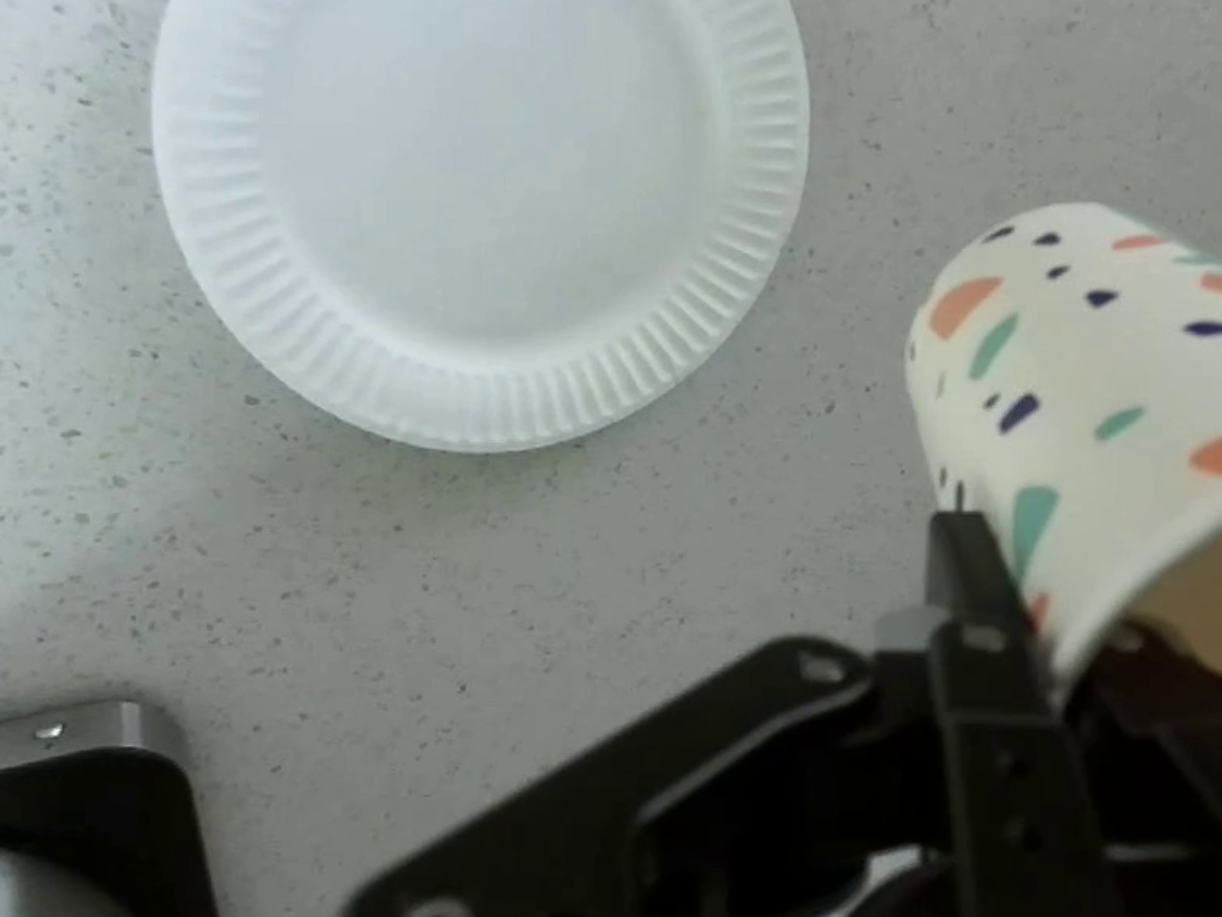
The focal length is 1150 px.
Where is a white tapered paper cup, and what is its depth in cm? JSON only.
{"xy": [1138, 354], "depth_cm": 14.8}
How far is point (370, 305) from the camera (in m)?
0.41
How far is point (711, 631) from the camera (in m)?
0.57
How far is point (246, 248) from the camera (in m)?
0.37
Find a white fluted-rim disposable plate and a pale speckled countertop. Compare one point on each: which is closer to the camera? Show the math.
White fluted-rim disposable plate: pixel (496, 119), depth ~ 40.0 cm
Pale speckled countertop: pixel (637, 573), depth ~ 52.6 cm
Compare the depths: 40.0 < 52.6
Closer to the camera: white fluted-rim disposable plate
